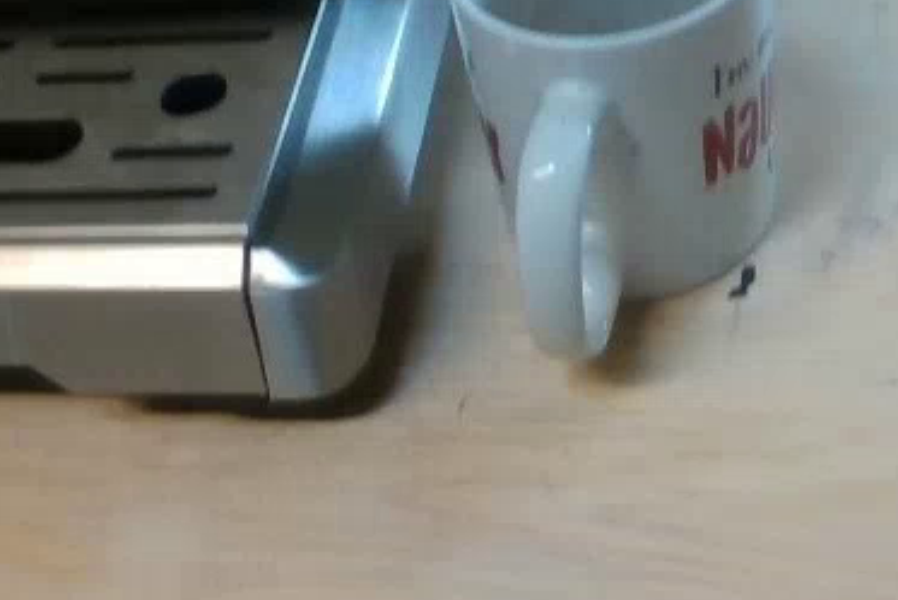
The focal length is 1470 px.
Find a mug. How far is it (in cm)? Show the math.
Position in the image: (663, 198)
Endpoints: (485, 129), (775, 56)
Size in pixels = sqrt((775 - 485)**2 + (129 - 56)**2) = 299 px
Physical size ~ 7.7 cm
Depth = focal length * physical size / size in pixels = 1470 * 7.7 / 299 = 37.9 cm
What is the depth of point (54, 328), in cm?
38.6
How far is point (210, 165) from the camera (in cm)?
39.1
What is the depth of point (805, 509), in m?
0.37
